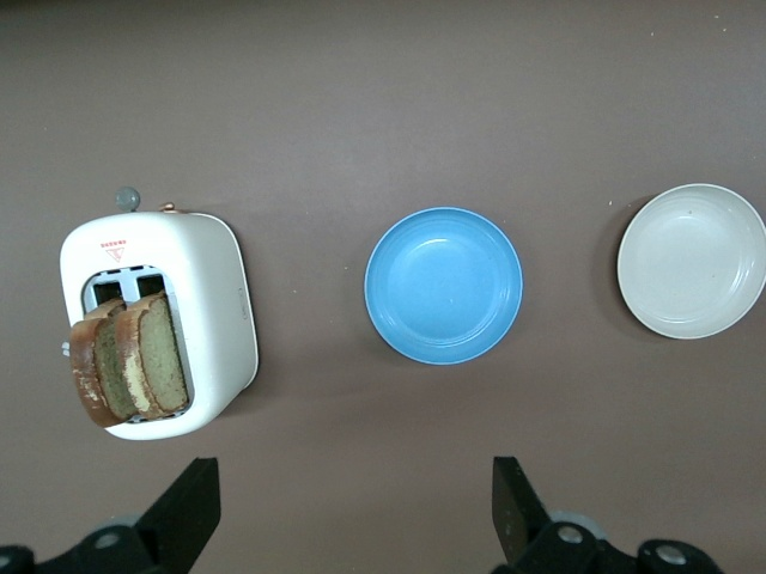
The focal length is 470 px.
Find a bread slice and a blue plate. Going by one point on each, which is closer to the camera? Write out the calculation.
Bread slice: pixel (145, 335), depth ≈ 39.6 cm
Blue plate: pixel (443, 280), depth ≈ 59.8 cm
Comparison: 39.6 < 59.8
Closer: bread slice
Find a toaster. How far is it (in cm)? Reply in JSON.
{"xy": [132, 256], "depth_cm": 43.2}
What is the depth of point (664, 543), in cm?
10.0
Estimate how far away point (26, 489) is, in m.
0.625
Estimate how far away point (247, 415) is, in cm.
62.0
